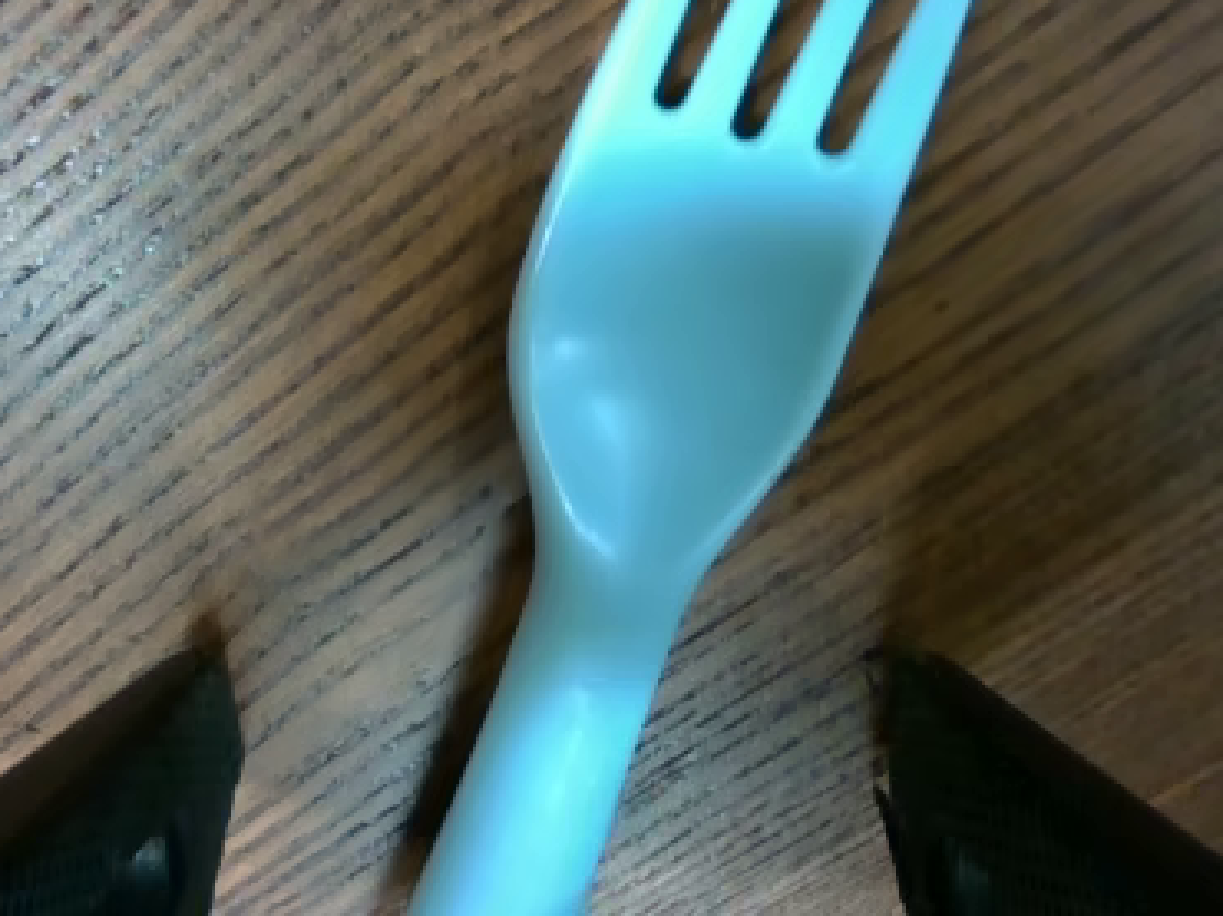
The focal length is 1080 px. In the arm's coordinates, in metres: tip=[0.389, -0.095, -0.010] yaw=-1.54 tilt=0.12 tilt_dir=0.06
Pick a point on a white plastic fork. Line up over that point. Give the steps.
White plastic fork: pixel (709, 243)
Spot straight below the gripper: (557, 703)
Gap right in the picture ~ 0.011 m
Gap up in the picture ~ 0.043 m
Picture right, in the arm's axes = (cos(yaw), sin(yaw)) = (cos(-1.54), sin(-1.54)) = (0.031, -1.000)
Picture up, in the arm's axes = (-sin(yaw), cos(yaw)) = (1.000, 0.031)
Move = gap right * picture right + gap up * picture up = 0.011 * (0.031, -1.000) + 0.043 * (1.000, 0.031) = (0.043, -0.010) m
New position = tip + move = (0.389, -0.095) + (0.043, -0.010) = (0.432, -0.105) m
Distance to move = sqrt(0.043**2 + (-0.010)**2) = 0.044 m
Lined up before moving (within 0.02 m)? 0.044 >= 0.02, so no
